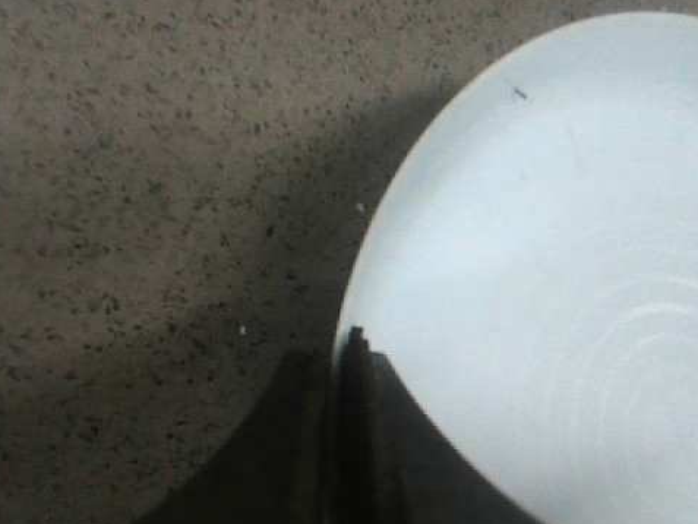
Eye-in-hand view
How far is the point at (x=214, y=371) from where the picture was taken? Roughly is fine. 0.18m
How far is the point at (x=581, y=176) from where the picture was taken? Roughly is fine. 0.18m
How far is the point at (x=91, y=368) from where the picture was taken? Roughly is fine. 0.17m
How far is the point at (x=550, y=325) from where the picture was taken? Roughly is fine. 0.17m
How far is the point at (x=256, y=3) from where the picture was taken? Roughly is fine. 0.21m
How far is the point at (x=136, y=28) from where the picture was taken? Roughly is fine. 0.20m
